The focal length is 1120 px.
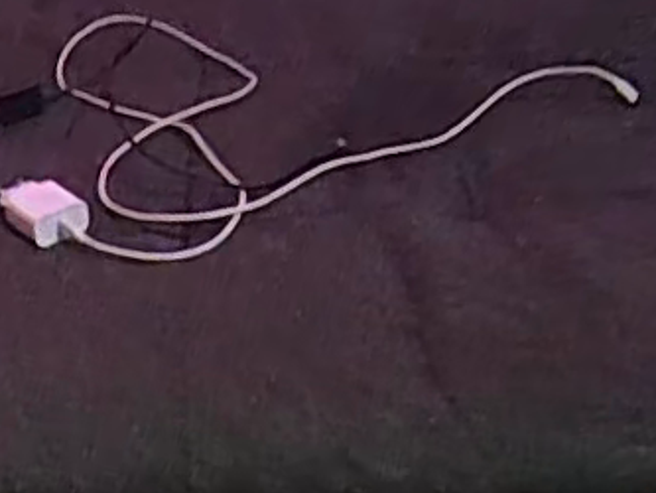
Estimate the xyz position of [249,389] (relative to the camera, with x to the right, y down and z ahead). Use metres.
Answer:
(-0.044, 0.080, 0.628)

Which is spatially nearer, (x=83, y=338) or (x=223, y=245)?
(x=83, y=338)

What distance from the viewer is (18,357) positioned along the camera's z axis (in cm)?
63.5

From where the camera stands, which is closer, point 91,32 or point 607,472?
point 607,472

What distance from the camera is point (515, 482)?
0.603 metres

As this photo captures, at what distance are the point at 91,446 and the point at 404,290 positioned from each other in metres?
0.226

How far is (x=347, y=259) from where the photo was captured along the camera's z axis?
74.0 cm

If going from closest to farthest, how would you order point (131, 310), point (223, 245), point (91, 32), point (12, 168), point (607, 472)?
point (607, 472) → point (131, 310) → point (223, 245) → point (12, 168) → point (91, 32)

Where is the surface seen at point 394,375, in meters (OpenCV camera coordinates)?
(0.037, 0.073, 0.639)

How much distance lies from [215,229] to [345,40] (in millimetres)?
397

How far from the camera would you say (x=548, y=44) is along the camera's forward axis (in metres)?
1.447

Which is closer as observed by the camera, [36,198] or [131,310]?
[131,310]

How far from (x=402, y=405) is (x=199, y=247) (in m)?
0.212

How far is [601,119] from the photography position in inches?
37.91

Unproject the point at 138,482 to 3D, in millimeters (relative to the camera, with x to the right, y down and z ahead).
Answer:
(-100, 125, 586)

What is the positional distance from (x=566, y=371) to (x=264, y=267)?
0.644 ft

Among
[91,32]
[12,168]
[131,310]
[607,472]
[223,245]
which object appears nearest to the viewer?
[607,472]

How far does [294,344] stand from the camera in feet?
2.156

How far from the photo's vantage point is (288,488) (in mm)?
592

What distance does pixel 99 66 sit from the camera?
1.102m

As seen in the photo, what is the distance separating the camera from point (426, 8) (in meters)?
1.283

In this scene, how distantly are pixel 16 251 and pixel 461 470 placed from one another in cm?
34.7

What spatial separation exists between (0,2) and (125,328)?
912mm
